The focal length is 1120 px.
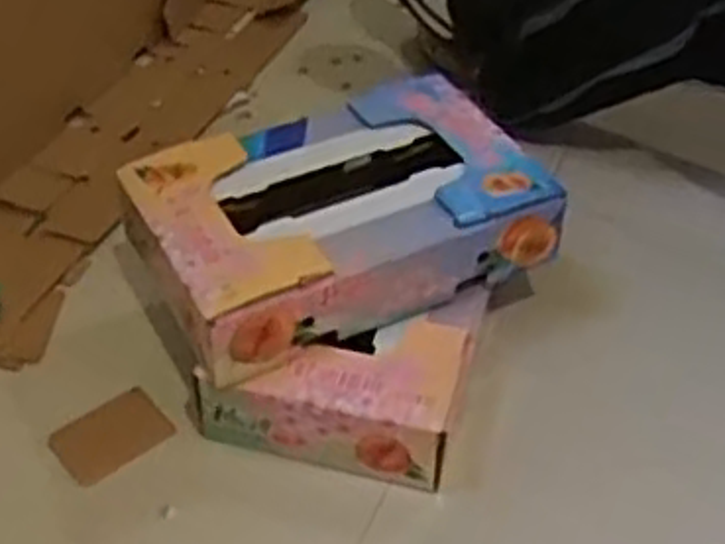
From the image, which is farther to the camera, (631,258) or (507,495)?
(631,258)

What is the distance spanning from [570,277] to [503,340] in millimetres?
134

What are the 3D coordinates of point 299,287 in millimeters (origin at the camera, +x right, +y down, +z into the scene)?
(-59, 14, 1044)

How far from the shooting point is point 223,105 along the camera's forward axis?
5.152 feet

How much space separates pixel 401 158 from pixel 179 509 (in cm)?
42.4

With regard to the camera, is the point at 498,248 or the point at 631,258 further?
the point at 631,258

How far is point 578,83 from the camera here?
1.433 m

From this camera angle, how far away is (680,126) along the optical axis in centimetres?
151.9

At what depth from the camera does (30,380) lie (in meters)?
1.202

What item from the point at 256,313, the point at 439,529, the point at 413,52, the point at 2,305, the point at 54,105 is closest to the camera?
the point at 256,313

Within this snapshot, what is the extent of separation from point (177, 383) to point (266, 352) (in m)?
0.168

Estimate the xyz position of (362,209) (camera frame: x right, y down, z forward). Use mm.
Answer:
(0, -62, 1103)

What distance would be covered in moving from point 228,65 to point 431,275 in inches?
23.37

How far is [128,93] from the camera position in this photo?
1.521 meters

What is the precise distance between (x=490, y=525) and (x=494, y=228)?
29.8cm

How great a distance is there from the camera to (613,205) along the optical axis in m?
1.414

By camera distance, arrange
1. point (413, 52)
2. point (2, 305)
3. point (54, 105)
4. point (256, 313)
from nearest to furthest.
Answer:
point (256, 313) < point (2, 305) < point (54, 105) < point (413, 52)

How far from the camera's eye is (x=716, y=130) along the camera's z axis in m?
1.513

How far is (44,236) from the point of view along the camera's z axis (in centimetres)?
135.3

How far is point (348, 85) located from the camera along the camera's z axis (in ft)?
5.278

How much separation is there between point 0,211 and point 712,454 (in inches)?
34.16

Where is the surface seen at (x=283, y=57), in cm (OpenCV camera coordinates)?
(-11.3, -30.7, 160.0)
